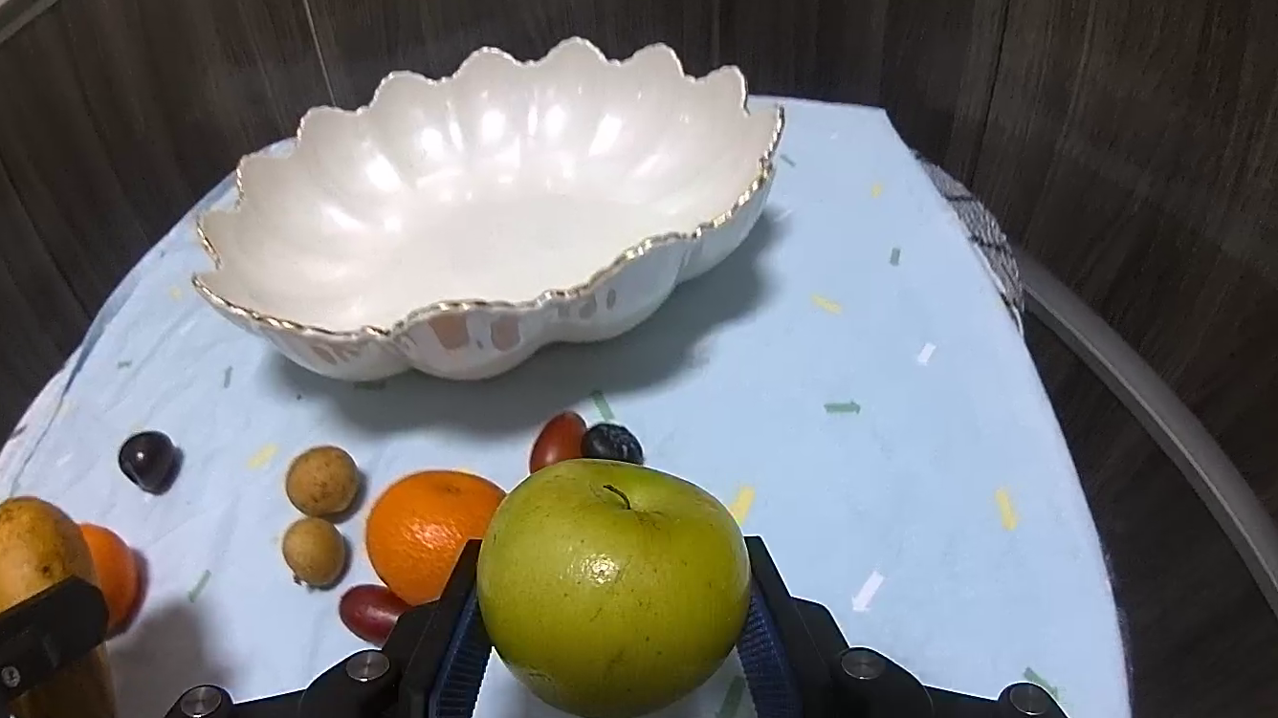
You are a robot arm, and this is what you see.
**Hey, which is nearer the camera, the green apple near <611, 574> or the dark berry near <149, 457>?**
green apple

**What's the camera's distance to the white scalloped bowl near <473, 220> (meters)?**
0.309

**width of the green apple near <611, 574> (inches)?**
1.7

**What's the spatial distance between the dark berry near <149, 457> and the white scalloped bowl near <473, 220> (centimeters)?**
20.8

